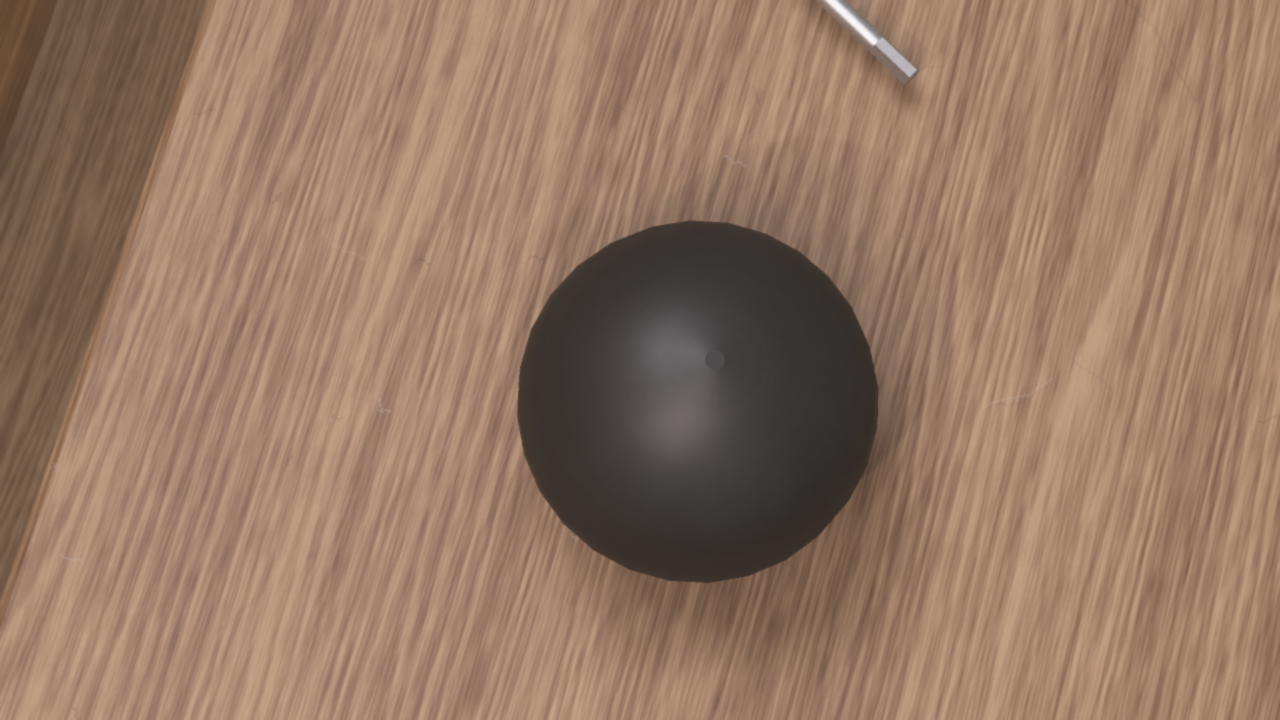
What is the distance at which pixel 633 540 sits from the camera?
450 mm

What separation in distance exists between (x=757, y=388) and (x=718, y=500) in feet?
0.068

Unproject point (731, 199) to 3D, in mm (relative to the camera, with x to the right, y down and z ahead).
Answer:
(19, -32, 514)

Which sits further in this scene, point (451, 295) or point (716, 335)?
point (451, 295)

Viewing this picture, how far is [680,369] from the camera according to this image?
0.437 metres

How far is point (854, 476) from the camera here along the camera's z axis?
45.8 cm

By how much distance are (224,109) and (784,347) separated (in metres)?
0.138

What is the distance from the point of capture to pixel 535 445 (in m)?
0.456

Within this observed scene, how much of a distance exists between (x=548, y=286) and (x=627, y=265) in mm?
58

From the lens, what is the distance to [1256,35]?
0.530 meters

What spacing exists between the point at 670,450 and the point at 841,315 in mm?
43

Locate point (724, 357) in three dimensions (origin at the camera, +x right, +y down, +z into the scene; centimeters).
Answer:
(1.5, 0.0, 43.7)

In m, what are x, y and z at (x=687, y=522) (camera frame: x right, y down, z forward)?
(0.008, 0.028, 0.443)

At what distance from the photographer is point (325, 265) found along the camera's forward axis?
0.505m

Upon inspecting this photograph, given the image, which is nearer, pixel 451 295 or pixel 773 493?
pixel 773 493

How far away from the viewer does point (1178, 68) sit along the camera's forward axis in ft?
1.729

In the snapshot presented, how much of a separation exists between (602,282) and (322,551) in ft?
0.280

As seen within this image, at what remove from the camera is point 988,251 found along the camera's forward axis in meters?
0.515

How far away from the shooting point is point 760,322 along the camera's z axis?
0.441m

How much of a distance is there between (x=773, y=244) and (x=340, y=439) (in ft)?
0.322
